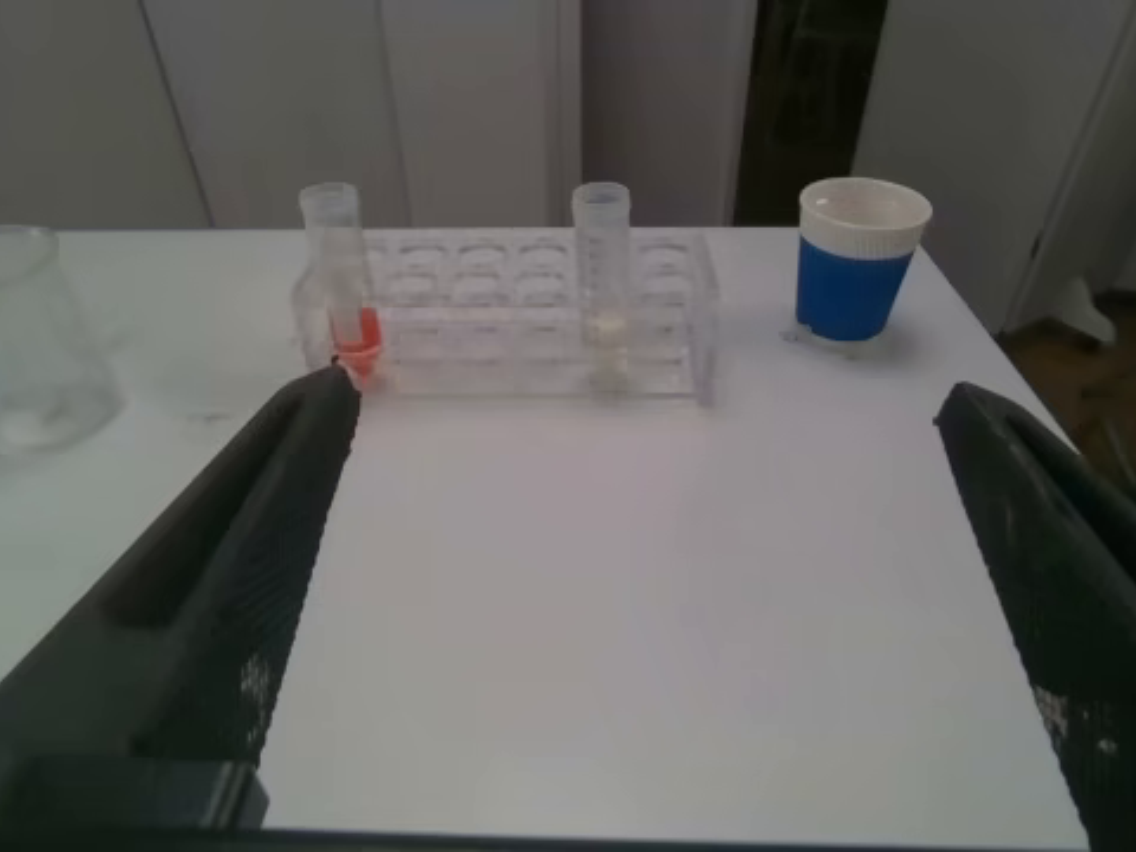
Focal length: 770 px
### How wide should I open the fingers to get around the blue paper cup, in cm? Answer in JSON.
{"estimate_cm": 6.4}

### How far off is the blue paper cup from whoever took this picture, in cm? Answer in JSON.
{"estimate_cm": 45.4}

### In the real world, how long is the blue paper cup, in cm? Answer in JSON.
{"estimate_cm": 10.3}

